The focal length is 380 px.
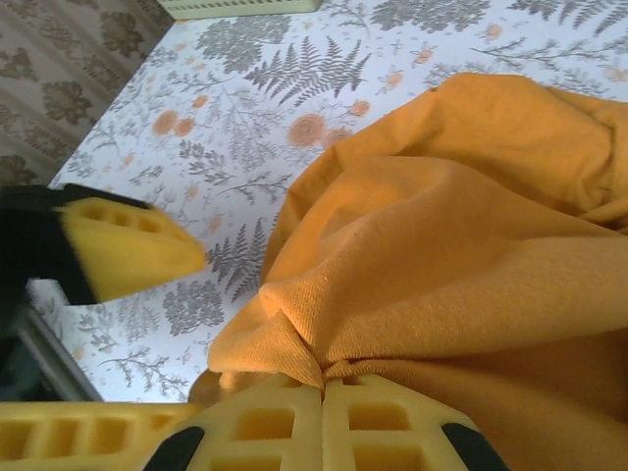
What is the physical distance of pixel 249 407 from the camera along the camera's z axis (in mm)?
71

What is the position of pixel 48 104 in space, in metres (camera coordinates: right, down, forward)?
(-0.405, -0.197, 0.571)

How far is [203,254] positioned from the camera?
18.7 cm

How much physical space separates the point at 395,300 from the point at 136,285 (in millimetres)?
141

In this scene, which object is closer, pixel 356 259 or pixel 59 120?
pixel 356 259

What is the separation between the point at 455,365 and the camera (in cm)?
10.5

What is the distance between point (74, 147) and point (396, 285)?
2.226ft

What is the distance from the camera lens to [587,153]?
0.245m

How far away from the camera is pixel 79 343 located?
1.284ft

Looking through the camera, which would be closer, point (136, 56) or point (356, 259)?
point (356, 259)

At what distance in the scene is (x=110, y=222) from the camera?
17.6 centimetres

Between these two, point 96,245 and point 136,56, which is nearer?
point 96,245

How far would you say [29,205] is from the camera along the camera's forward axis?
159mm

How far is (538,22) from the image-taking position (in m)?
0.328

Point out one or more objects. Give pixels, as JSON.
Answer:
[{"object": "basket", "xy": [235, 6]}]

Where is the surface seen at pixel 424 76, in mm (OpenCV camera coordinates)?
(100, -148, 353)

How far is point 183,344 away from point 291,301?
28.9 cm

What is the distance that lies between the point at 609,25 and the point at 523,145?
0.142 meters
